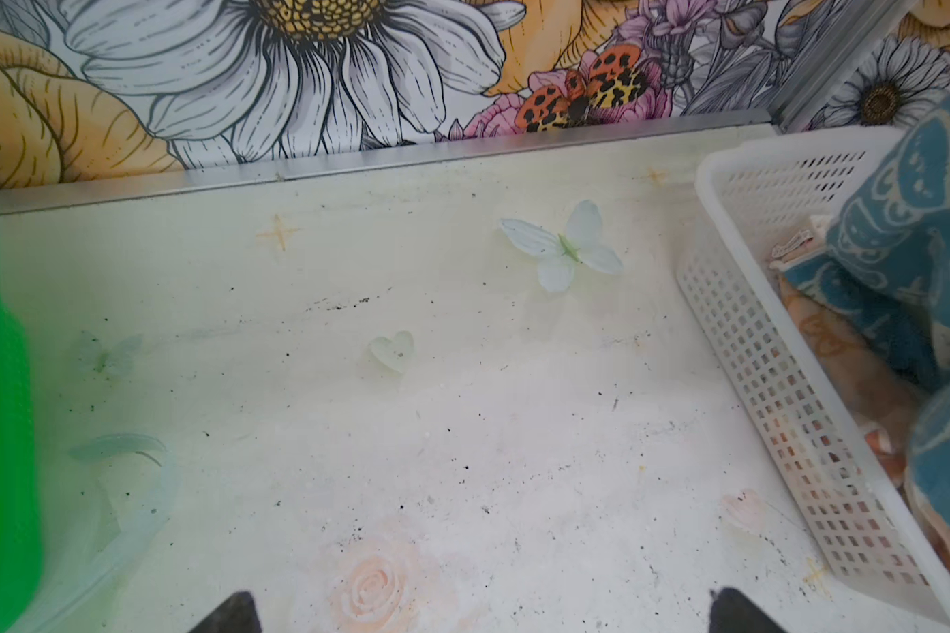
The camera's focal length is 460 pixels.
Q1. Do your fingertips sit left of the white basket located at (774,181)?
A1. Yes.

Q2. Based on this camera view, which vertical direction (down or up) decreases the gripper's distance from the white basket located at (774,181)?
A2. up

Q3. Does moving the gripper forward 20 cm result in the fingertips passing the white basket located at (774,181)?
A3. No.

